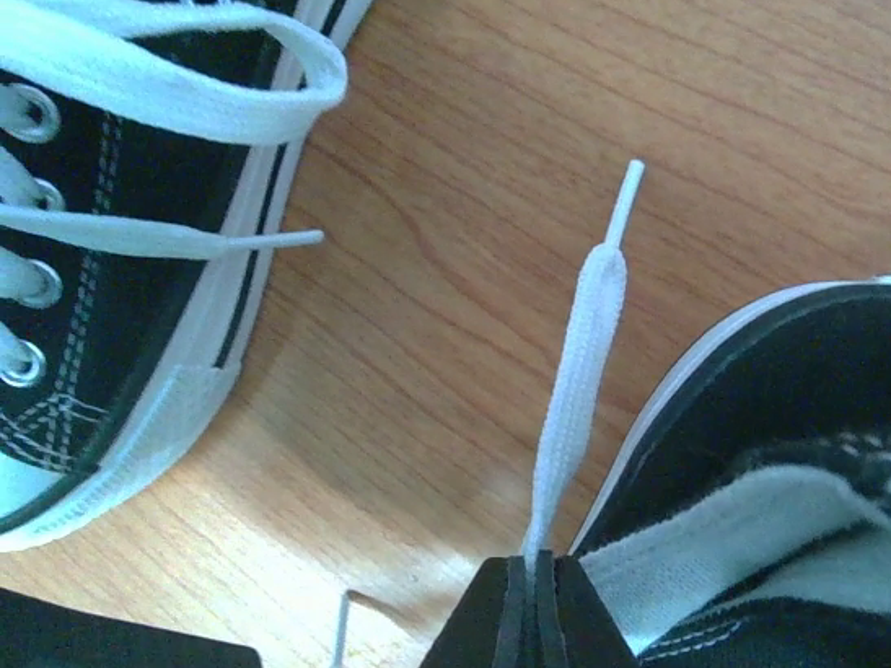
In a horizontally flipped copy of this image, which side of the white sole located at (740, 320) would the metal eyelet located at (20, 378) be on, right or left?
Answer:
Right
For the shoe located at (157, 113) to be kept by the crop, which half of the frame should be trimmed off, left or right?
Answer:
Right
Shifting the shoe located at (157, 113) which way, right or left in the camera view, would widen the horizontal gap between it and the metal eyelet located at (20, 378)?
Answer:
Right
